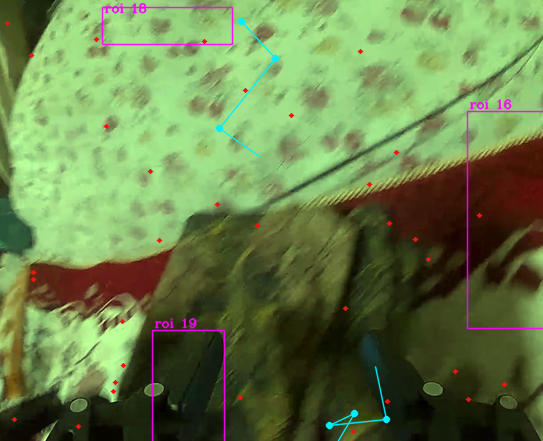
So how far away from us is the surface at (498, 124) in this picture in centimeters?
approx. 18.9 cm
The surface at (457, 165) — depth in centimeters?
approx. 21.8 cm
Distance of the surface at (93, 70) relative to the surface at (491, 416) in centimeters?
approx. 54.1 cm
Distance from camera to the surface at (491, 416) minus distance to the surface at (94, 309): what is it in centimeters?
approx. -36.2 cm
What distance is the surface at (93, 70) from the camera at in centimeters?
approx. 32.1 cm
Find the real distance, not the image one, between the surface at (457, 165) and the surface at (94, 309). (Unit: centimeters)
approx. 58.1 cm
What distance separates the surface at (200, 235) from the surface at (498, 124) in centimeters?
approx. 32.2 cm
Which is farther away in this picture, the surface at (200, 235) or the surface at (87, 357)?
the surface at (87, 357)
